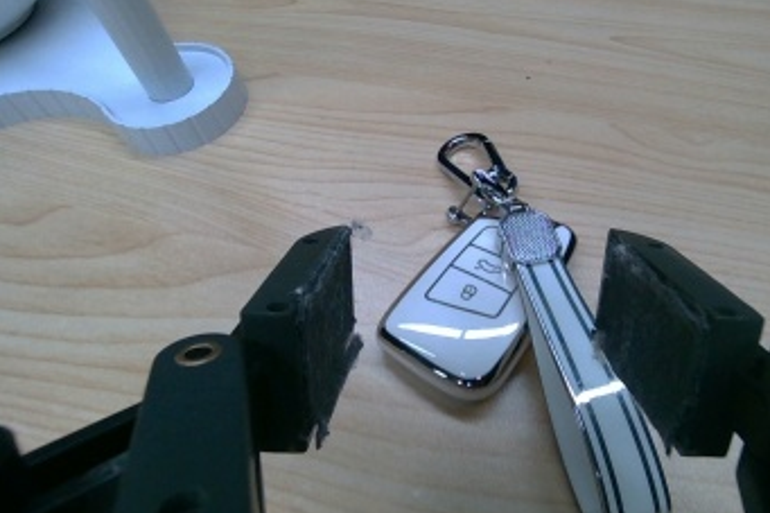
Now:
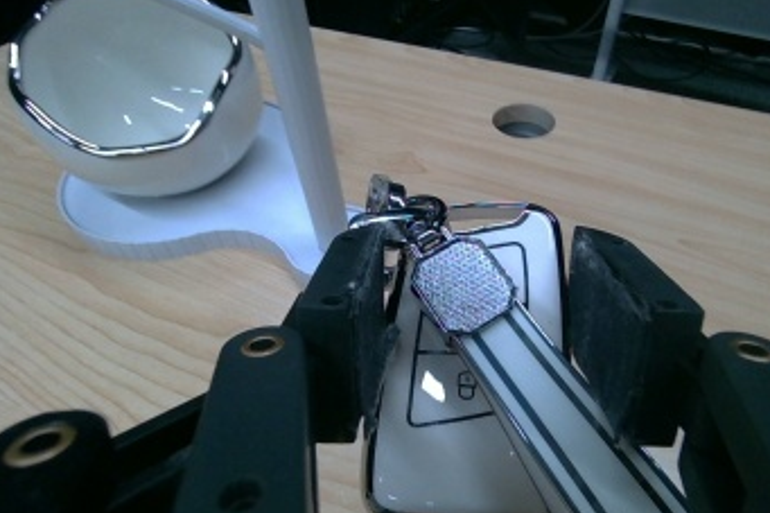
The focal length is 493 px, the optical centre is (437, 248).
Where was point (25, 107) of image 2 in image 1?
out of view
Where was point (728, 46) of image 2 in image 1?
out of view
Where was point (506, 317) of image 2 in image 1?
moved
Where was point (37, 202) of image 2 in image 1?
out of view
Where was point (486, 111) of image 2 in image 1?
out of view
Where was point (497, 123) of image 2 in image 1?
out of view
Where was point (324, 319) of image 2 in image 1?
on the gripper
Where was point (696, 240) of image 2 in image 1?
[634, 35]
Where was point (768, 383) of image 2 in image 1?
on the gripper
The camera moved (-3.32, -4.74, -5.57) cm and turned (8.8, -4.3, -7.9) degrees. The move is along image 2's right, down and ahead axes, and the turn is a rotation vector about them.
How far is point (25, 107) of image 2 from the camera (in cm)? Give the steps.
Same point in image 1: out of view, so can't triangulate
Depth by eye ≈ 26.0 cm
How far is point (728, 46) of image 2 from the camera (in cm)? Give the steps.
Same point in image 1: out of view, so can't triangulate
Depth by eye ≈ 173.3 cm
